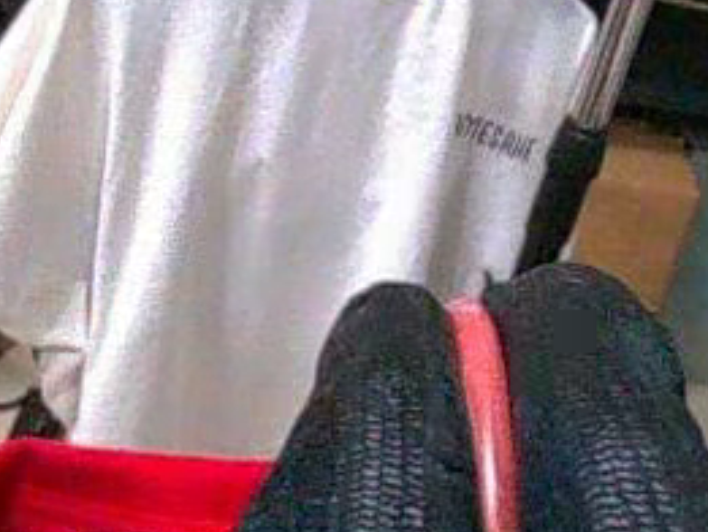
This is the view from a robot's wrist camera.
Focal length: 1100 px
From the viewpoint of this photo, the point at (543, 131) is 0.705 m away.
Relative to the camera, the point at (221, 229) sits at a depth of 0.668 m.
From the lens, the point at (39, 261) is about 0.645 m away.
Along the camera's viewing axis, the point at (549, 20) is 0.683 m out.
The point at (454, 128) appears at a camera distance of 0.681 m.
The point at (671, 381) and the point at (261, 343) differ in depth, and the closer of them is the point at (671, 381).
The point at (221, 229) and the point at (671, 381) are 0.598 m apart.
